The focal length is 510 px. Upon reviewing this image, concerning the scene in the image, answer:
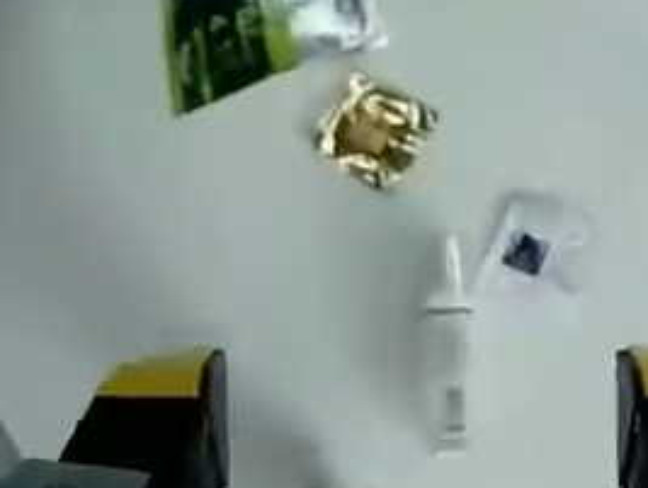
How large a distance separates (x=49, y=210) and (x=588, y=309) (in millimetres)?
377

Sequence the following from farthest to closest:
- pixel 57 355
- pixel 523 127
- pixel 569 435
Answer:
pixel 57 355, pixel 523 127, pixel 569 435

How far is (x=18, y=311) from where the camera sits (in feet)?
1.146

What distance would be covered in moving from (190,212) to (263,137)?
2.72 inches

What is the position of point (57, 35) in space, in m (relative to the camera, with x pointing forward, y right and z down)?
(0.384, -0.244, -0.165)

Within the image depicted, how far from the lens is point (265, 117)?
1.087 ft

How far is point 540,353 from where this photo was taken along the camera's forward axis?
277mm

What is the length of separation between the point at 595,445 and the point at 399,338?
0.137 meters

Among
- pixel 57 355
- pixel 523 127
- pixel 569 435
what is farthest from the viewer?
pixel 57 355

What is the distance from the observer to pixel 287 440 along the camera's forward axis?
298 mm

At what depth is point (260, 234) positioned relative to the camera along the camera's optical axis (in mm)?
319

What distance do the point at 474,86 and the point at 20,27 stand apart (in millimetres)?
412

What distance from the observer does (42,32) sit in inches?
15.30

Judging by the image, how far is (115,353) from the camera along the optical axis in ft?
1.075

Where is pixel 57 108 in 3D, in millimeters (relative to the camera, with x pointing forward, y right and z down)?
(369, -221, -96)

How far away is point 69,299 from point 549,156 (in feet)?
1.120

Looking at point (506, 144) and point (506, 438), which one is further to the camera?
point (506, 144)

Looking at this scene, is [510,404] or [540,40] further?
[540,40]

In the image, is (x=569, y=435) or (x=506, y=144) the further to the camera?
(x=506, y=144)

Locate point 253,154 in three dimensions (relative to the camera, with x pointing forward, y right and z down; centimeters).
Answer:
(32.9, -4.6, -5.7)

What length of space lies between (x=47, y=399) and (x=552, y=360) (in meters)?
0.345

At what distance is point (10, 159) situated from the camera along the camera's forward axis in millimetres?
372

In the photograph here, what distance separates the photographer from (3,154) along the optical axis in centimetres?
37.5
